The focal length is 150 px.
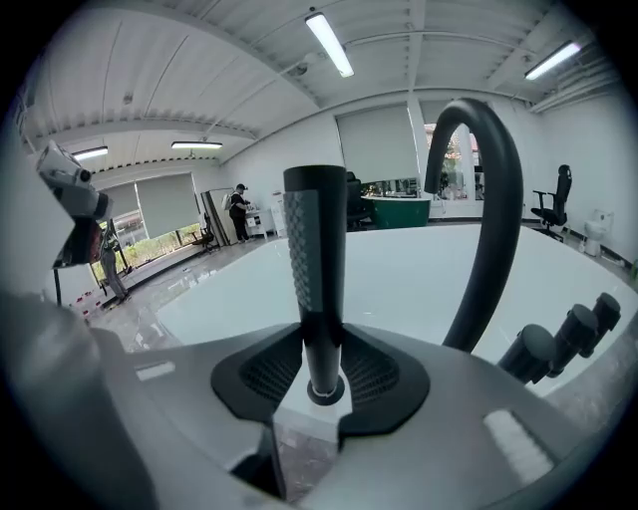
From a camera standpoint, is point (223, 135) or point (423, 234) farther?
point (223, 135)

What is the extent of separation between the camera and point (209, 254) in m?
3.482

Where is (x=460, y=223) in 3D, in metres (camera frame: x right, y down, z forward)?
(2.644, -0.544, 2.305)

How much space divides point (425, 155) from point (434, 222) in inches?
51.81

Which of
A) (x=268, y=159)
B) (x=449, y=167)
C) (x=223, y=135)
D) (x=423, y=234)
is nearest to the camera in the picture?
(x=423, y=234)

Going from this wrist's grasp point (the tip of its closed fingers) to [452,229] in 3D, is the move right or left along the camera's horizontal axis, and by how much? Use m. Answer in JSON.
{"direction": "right", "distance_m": 0.641}

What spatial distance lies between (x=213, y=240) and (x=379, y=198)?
456.2 centimetres

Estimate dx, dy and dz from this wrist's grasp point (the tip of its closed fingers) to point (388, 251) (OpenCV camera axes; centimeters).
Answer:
(32.2, -5.3, 59.9)

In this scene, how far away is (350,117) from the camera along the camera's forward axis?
2509mm

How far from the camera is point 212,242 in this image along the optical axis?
3.907m

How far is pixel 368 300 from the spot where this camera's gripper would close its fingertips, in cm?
69.7

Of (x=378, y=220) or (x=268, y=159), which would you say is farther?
(x=268, y=159)

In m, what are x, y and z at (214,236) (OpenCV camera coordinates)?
(-3.292, -0.449, 3.906)

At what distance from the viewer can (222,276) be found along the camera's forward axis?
58.1 centimetres

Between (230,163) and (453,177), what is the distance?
5844 millimetres

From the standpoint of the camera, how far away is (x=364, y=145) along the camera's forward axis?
105.66 inches

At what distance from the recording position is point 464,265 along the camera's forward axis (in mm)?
568

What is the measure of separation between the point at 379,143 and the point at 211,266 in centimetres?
422.0

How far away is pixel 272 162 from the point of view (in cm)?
340.3

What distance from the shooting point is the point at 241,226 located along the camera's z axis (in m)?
3.784

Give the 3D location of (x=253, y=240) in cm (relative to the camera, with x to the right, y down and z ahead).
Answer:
(-198.1, -30.7, 396.2)

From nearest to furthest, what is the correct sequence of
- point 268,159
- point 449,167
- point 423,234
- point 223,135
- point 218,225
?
1. point 423,234
2. point 449,167
3. point 223,135
4. point 268,159
5. point 218,225

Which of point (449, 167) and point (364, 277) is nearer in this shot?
point (364, 277)

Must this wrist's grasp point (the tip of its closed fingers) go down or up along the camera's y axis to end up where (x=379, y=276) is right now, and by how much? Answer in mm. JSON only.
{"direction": "down", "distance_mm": 71}

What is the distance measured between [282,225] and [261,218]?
74.4 cm

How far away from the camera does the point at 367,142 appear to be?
2.636 metres

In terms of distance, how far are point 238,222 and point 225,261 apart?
1404 millimetres
